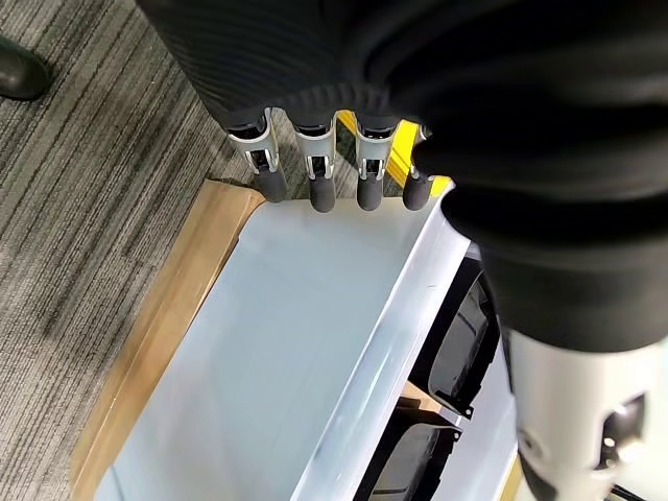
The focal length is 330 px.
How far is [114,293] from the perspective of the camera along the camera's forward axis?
512 millimetres

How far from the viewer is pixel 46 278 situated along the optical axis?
0.462 meters

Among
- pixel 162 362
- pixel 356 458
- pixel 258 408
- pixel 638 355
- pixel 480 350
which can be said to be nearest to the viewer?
pixel 638 355

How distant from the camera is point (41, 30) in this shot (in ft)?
1.354

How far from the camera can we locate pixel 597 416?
2.90 inches

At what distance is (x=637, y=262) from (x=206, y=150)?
0.603 meters

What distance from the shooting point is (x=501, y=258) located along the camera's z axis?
0.206 ft

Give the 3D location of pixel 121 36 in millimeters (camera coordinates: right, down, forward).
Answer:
(-310, -329, 460)

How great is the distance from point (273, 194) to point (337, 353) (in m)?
0.103

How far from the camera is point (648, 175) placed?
44 mm

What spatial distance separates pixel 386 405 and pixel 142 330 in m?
0.455

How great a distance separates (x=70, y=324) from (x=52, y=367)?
0.070 m

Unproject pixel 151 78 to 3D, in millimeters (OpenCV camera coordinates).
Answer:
(-282, -284, 489)

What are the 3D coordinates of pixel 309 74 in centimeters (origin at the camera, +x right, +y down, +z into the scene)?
(-0.7, -4.2, 7.0)

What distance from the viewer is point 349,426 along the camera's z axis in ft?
0.578

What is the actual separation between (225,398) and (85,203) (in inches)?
15.38

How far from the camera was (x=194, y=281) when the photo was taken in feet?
1.440

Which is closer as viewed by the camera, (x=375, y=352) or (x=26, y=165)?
(x=375, y=352)

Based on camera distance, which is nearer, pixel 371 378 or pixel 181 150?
pixel 371 378

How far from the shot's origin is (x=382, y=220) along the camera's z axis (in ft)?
0.775

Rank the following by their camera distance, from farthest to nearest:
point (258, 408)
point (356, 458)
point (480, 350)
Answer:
point (480, 350)
point (258, 408)
point (356, 458)

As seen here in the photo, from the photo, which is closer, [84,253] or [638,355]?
[638,355]

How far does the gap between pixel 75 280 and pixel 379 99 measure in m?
0.573
